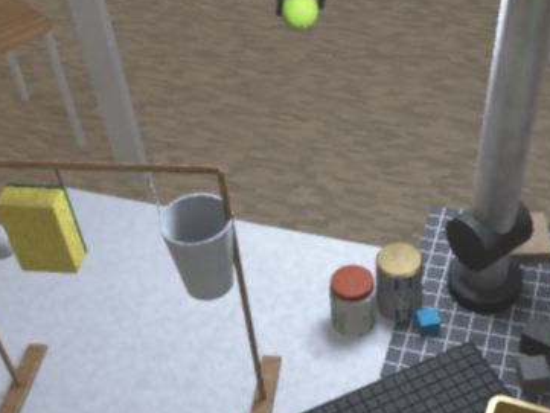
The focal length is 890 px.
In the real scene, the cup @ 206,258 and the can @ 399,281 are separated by 1.3 feet, point to point.
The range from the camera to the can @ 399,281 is 4.4 feet.
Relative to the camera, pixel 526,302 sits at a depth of 4.6 feet.
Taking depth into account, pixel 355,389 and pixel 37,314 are 1.8 feet apart.
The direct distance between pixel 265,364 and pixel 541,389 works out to 1.3 feet.
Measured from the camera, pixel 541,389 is 4.1 feet away.
